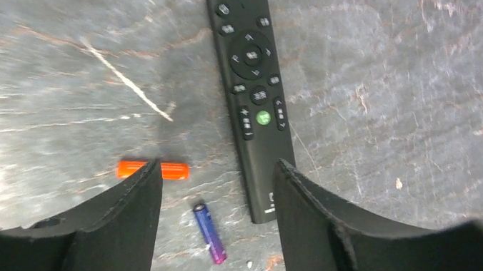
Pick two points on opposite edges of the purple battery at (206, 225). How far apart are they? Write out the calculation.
Physical size ~ 4.5 cm
Opposite edges: (197, 202), (221, 262)
Apparent size = sqrt((221 - 197)**2 + (262 - 202)**2) = 65 px
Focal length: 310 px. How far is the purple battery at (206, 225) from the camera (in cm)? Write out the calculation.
Distance = focal length * physical size / apparent size = 310 * 4.5 / 65 = 21.5 cm
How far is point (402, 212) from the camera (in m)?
0.27
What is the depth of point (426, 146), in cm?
26.4
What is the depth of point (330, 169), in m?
0.24
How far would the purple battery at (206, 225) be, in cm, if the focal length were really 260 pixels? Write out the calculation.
Distance = focal length * physical size / apparent size = 260 * 4.5 / 65 = 18.0 cm
